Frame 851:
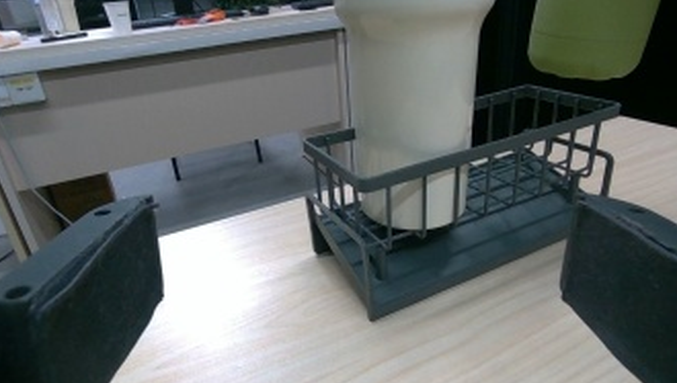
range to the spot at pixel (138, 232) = 8cm.
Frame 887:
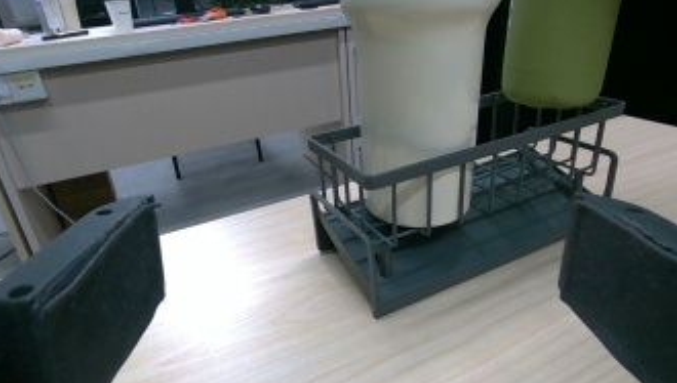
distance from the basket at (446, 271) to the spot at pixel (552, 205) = 13cm.
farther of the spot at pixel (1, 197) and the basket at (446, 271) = The spot at pixel (1, 197).
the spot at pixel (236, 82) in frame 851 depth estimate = 149cm.
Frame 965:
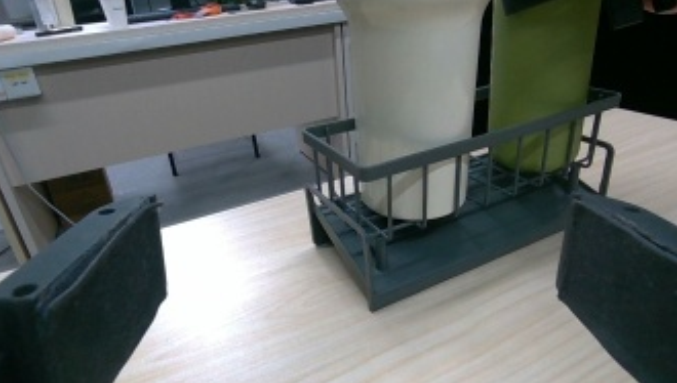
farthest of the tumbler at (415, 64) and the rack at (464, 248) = The rack.
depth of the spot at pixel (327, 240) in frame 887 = 37cm.
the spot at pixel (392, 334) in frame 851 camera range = 28cm.
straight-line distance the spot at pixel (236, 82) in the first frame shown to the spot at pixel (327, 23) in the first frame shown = 37cm.
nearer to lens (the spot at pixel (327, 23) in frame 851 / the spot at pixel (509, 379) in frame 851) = The spot at pixel (509, 379) in frame 851.
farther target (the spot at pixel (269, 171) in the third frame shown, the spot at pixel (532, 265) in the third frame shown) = The spot at pixel (269, 171) in the third frame shown.
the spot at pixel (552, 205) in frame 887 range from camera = 37cm.
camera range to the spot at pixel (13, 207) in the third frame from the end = 134cm.
